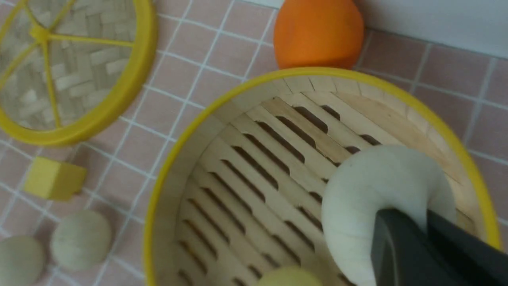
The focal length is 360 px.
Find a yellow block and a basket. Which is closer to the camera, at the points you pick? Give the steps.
Yellow block: pixel (55, 179), depth ≈ 31.0 cm
Basket: pixel (262, 149), depth ≈ 27.8 cm
Compare the depths: 27.8 < 31.0
Closer: basket
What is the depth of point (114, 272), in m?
0.302
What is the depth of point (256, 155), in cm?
27.3
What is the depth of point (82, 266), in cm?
28.9
